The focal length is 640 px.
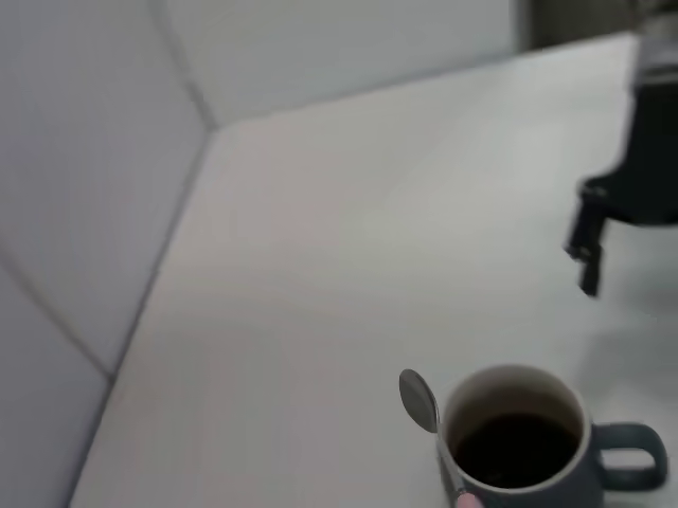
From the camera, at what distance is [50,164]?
0.538m

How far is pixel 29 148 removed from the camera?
514 millimetres

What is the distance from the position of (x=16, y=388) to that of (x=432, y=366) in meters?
0.313

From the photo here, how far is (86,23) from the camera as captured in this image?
0.598 metres

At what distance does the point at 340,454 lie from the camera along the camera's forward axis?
1.540ft

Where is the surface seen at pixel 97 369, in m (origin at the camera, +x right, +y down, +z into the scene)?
(-0.209, 0.101, 0.581)

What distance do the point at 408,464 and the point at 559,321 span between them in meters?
0.163

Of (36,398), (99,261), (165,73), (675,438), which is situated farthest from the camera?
(165,73)

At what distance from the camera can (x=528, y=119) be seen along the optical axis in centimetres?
71.5

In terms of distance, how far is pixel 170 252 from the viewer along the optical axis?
2.339 feet

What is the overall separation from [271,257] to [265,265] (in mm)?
11

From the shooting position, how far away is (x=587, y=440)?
0.328 m

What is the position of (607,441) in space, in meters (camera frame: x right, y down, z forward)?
(0.148, 0.100, 0.350)

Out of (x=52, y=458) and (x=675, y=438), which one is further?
(x=52, y=458)

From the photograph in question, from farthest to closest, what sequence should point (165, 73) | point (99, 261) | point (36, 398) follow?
point (165, 73)
point (99, 261)
point (36, 398)

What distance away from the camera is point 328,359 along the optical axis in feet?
1.762

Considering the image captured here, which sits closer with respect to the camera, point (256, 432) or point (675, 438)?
point (675, 438)

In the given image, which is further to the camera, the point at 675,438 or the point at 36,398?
the point at 36,398

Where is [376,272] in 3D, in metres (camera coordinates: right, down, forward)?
(0.042, 0.015, 0.598)

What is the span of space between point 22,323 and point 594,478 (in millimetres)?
409

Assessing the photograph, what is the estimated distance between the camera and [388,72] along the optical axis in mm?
848

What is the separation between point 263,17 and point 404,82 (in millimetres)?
199

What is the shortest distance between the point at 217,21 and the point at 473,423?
2.063 feet
